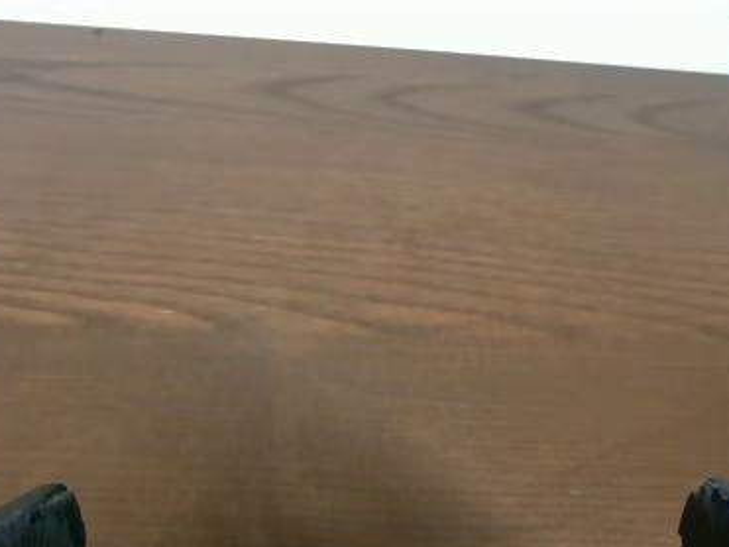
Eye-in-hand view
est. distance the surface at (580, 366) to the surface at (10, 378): 0.246 metres
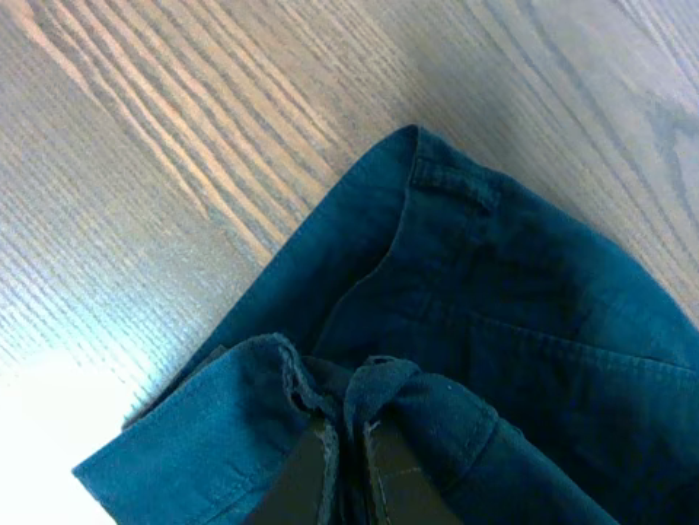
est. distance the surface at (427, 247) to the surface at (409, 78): 0.096 metres
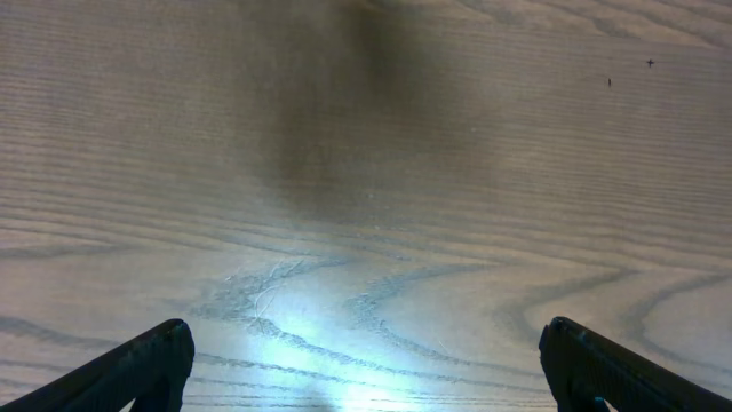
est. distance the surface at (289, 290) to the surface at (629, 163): 0.274 metres
